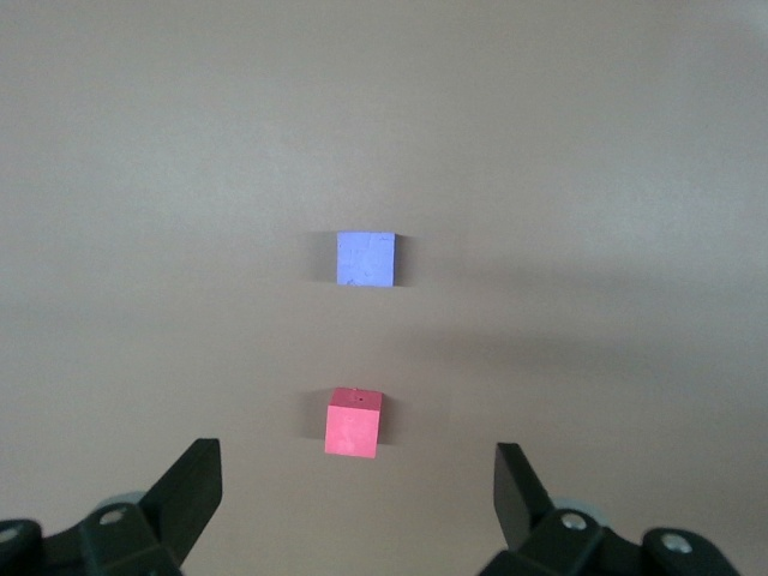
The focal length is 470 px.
Which horizontal side of the robot's hand does the pinkish-red cube at (353, 425) occupy in the photo?
A: left
B: right
A
vertically in the picture, does the pinkish-red cube at (353, 425) go down or up to reach the purple-blue cube at (366, 257)?
A: down
B: up
B
If the gripper moves 0.7 m forward, will its fingertips undershoot the purple-blue cube at (366, 257)?
A: Yes
B: No
B
